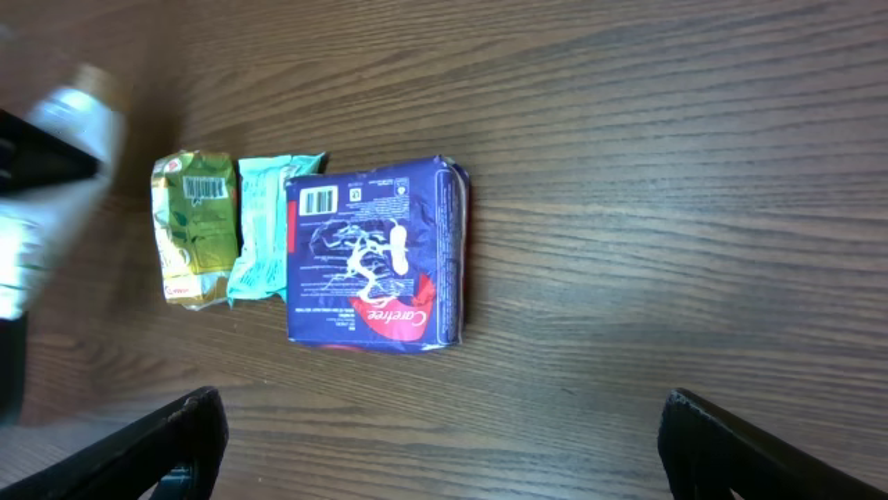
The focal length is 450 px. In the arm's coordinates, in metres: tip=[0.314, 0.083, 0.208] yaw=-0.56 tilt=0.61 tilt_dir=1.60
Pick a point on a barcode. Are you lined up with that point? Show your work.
Barcode: at (204, 188)
Spot straight below the gripper: (560, 321)
Offset right in the picture: about -0.257 m
Offset up in the picture: about 0.096 m
Picture right, in the arm's axes = (cos(yaw), sin(yaw)) = (cos(-0.56), sin(-0.56)) = (0.847, -0.531)
Picture up, in the arm's axes = (-sin(yaw), cos(yaw)) = (0.531, 0.847)
Move = offset right * picture right + offset up * picture up = -0.257 * (0.847, -0.531) + 0.096 * (0.531, 0.847) = (-0.167, 0.218) m
New position = tip + move = (0.314, 0.083) + (-0.167, 0.218) = (0.147, 0.301) m
Length of the move = sqrt((-0.167)^2 + 0.218^2) = 0.275 m
Lined up (within 0.02 m)? 0.275 >= 0.02, so no
